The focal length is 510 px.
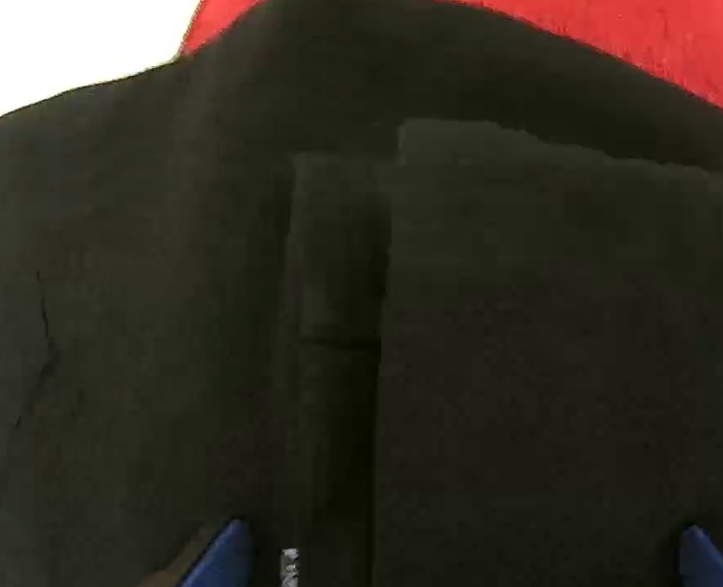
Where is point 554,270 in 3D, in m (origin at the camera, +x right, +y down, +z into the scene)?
(0.043, -0.006, 0.109)

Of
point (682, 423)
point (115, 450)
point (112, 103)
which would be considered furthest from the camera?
point (112, 103)

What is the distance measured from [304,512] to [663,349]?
3.64 inches

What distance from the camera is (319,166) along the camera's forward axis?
0.425ft

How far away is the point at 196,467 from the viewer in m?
0.12

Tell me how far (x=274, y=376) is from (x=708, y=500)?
0.11 m

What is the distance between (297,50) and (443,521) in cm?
14.0

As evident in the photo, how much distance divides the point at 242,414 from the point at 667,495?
0.341ft

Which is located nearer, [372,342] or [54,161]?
[372,342]

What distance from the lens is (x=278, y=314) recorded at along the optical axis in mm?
129

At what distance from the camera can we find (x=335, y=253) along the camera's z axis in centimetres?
12.4

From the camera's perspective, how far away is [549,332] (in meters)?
0.11

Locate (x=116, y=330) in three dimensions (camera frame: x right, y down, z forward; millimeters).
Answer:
(-74, 8, 140)

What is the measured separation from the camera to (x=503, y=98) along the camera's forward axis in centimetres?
14.1

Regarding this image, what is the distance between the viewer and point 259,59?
14.9 centimetres

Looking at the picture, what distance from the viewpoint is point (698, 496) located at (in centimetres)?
9.2

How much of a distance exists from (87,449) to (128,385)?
25 mm

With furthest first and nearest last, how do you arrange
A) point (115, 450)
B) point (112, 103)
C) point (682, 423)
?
point (112, 103), point (115, 450), point (682, 423)

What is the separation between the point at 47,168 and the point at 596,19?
0.22 m

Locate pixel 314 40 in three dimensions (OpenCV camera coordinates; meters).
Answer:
(-0.018, -0.081, 0.150)

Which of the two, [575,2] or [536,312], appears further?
[575,2]

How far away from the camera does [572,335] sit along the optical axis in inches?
4.14
